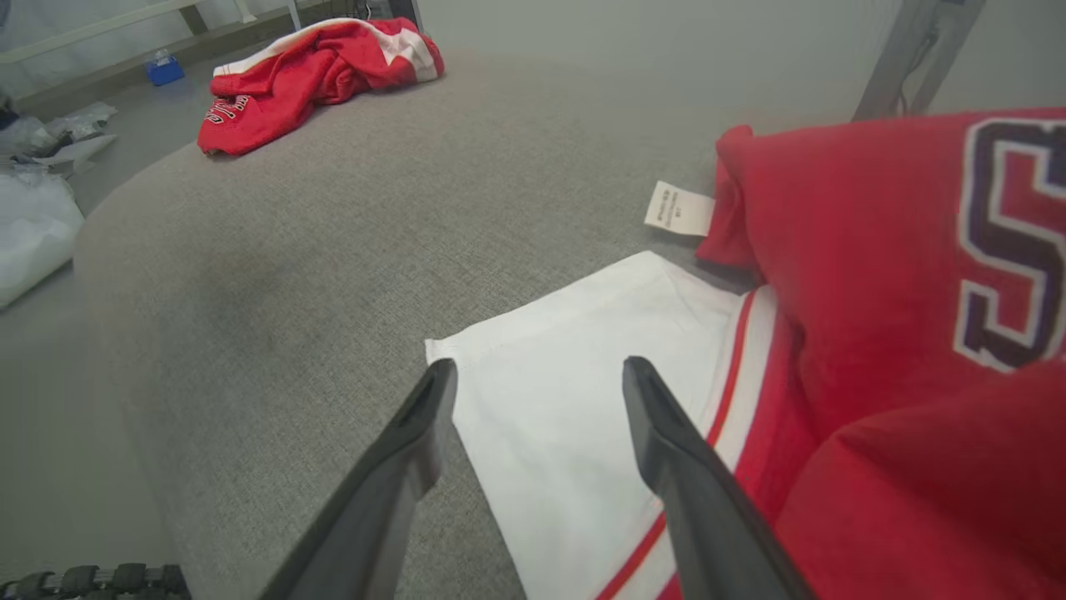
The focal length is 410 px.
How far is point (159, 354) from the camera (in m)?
0.22
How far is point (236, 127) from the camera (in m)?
0.35
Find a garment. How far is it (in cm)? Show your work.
Location: (346, 57)
Edges: (205, 117), (419, 34)
Apparent size = sqrt((419 - 205)**2 + (117 - 34)**2) = 230 px
Physical size ~ 20.7 cm
Depth = focal length * physical size / apparent size = 410 * 20.7 / 230 = 36.9 cm
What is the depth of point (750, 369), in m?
0.14
